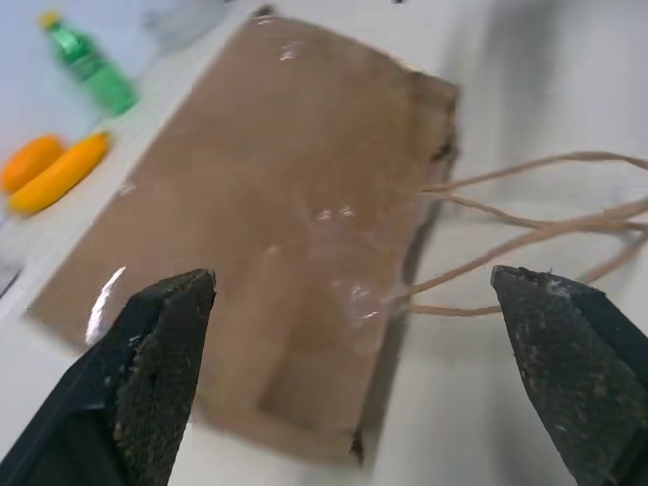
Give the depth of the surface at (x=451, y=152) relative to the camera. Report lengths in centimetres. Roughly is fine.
The depth is 25 centimetres.

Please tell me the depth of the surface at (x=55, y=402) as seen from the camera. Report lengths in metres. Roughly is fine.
The surface at (x=55, y=402) sits about 0.06 metres away.

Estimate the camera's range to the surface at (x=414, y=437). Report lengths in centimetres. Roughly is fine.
I'd say 15 centimetres.

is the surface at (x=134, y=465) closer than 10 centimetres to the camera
yes

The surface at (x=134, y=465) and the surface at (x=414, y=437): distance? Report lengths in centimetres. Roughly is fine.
I'd say 12 centimetres.

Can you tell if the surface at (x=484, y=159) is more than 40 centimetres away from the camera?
no

